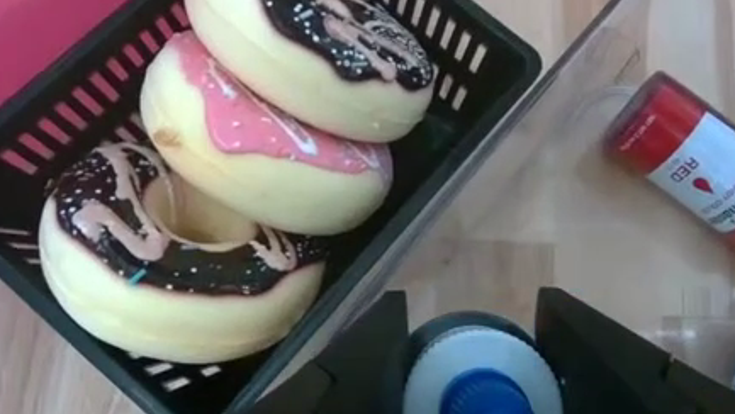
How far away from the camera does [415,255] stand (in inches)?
8.61

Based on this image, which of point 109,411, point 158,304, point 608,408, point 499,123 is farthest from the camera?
point 109,411

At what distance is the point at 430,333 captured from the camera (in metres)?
0.091

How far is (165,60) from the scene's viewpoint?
0.167 metres

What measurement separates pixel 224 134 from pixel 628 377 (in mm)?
123

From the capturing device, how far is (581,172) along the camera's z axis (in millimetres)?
228

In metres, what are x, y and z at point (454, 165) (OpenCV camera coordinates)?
(0.028, -0.013, 0.174)

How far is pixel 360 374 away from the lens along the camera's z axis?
70 mm

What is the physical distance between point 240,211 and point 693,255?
0.603 ft

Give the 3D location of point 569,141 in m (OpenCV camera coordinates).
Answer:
(0.088, -0.029, 0.232)

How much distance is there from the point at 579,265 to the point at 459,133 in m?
0.073

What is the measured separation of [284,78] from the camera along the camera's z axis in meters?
0.153

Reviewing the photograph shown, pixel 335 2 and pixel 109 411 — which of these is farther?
pixel 109 411

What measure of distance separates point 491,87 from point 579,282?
88 millimetres

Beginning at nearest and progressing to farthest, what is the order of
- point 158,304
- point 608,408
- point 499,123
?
point 608,408 < point 158,304 < point 499,123

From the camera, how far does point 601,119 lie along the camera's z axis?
23.5 centimetres

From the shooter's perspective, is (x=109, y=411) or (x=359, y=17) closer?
(x=359, y=17)

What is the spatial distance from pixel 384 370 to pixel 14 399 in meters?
0.191

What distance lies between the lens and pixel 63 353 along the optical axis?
0.209 meters

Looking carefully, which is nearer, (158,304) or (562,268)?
(158,304)

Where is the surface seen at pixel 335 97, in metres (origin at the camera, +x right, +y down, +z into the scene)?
(-0.008, -0.030, 0.156)

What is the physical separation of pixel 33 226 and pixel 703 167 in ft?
0.758

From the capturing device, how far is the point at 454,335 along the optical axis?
8.5 cm
